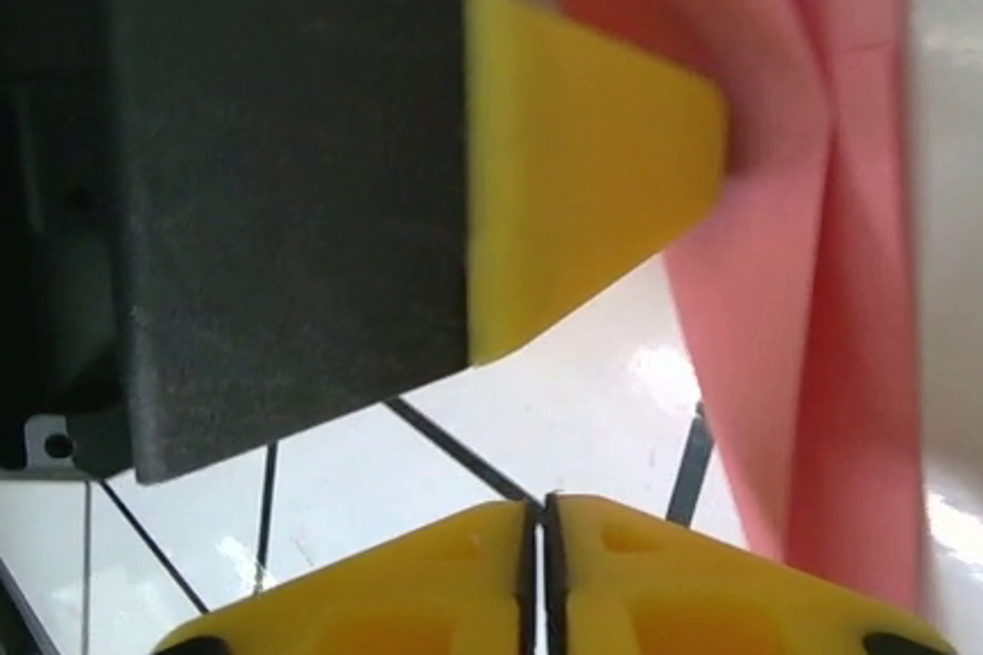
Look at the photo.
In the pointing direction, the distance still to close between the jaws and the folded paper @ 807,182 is 3.0 centimeters.
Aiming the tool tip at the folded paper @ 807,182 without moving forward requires 3.2 centimeters right and 2.8 centimeters up.
